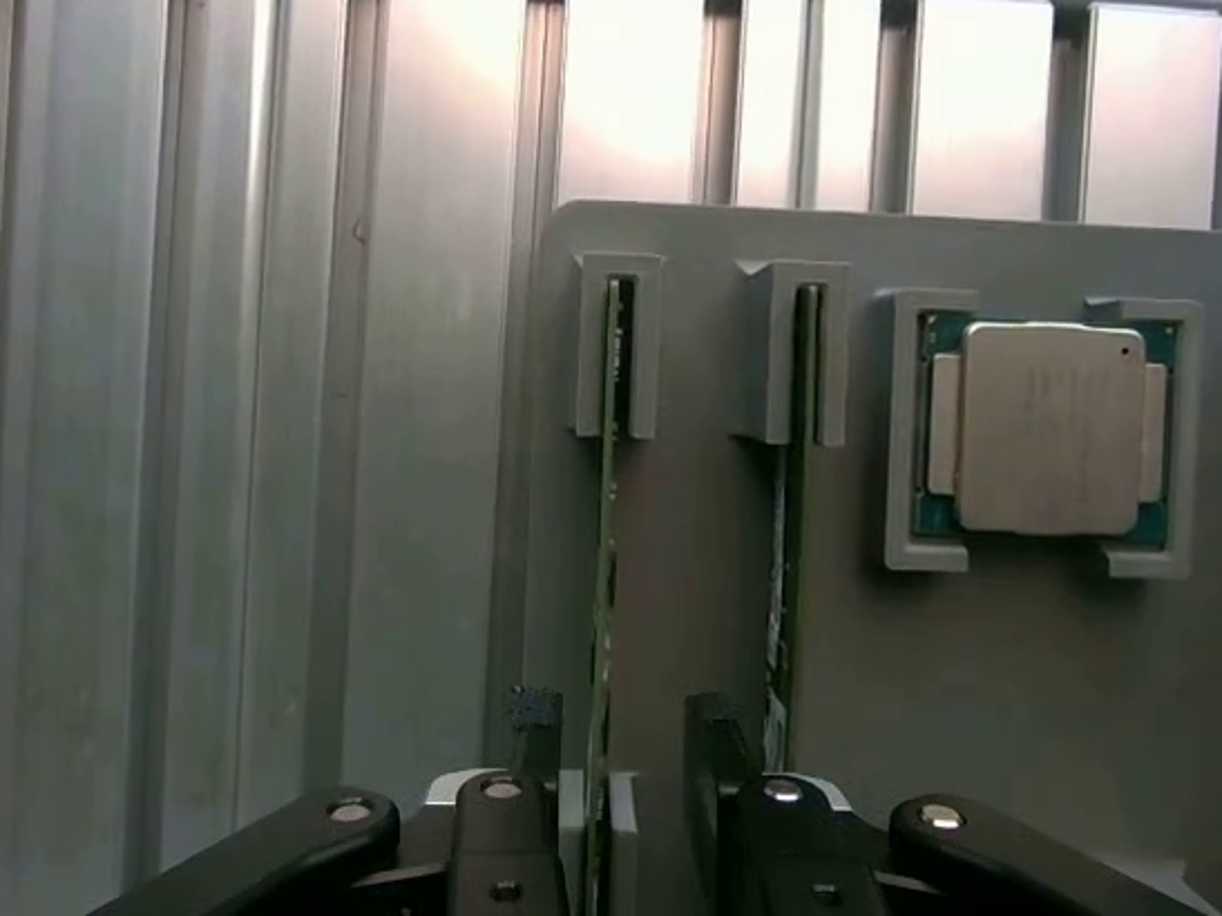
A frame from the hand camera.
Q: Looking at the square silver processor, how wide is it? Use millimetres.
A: approximately 38 mm
